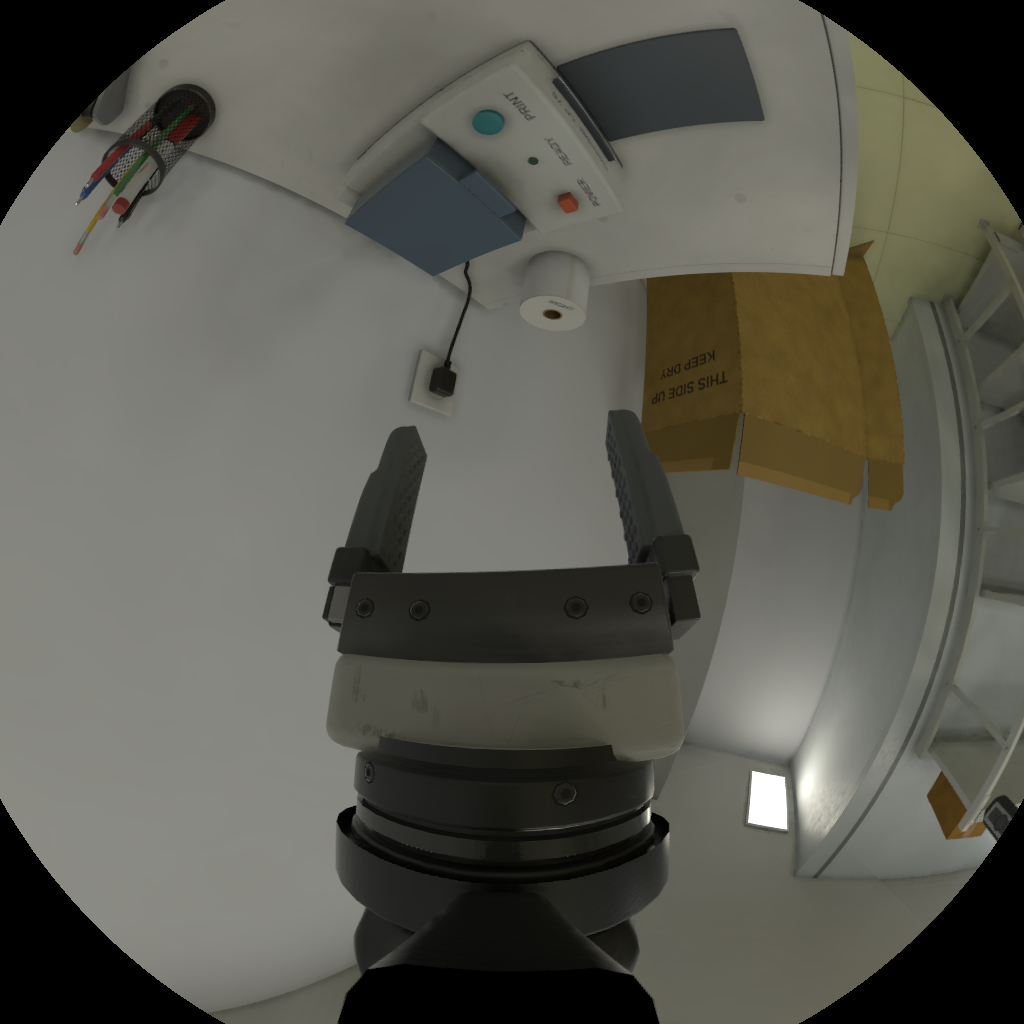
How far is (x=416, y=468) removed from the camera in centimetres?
12.2

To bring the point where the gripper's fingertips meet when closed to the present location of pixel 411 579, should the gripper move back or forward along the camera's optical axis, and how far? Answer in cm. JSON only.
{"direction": "back", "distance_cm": 5.4}

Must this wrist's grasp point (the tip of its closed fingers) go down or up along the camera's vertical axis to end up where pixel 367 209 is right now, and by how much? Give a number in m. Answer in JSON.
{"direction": "up", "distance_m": 0.224}

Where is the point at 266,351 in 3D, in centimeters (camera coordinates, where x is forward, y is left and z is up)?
(30.1, 27.5, 18.0)

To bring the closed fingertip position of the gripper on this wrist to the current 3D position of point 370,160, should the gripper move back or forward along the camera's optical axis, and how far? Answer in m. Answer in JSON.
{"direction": "forward", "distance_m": 0.044}

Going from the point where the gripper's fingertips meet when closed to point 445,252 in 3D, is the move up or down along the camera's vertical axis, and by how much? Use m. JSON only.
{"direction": "up", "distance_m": 0.216}

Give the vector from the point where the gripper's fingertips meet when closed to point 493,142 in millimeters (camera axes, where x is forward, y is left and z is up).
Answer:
(26, 13, 235)

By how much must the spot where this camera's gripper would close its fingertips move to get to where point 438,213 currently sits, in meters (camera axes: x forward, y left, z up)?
(0.086, 0.060, 0.215)

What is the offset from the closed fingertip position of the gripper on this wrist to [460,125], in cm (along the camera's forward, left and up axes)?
(1.0, 3.6, 23.8)

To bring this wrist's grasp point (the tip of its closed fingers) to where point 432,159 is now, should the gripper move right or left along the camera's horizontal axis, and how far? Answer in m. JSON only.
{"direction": "left", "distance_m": 0.055}

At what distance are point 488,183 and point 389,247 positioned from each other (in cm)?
12.9

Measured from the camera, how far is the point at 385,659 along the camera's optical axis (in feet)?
0.207

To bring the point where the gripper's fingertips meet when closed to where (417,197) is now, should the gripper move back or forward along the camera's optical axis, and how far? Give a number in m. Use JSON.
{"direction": "forward", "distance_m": 0.065}

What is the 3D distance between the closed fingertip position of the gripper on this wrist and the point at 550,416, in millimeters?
688

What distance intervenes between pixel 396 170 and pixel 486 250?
0.374 feet

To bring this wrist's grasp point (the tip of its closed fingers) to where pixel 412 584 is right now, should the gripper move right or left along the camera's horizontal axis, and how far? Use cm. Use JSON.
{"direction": "left", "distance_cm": 2.1}

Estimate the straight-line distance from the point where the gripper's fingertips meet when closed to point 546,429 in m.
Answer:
0.672

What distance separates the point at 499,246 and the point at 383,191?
11.5 cm

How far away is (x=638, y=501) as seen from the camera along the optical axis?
0.302 ft

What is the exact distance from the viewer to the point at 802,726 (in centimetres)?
153.5
